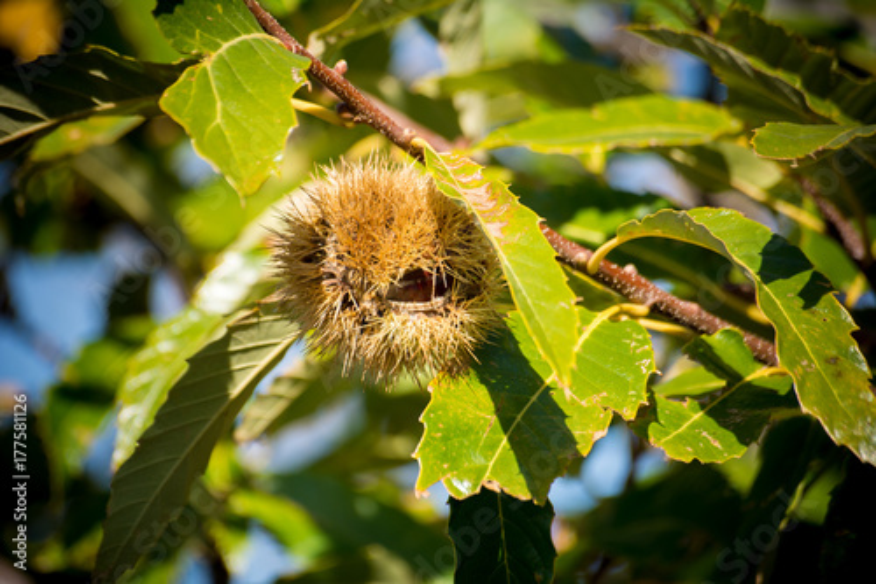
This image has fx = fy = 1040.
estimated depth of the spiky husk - 0.271 m
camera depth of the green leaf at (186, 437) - 0.314 m
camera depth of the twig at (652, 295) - 0.299 m
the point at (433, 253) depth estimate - 0.273 m
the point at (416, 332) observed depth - 0.270 m
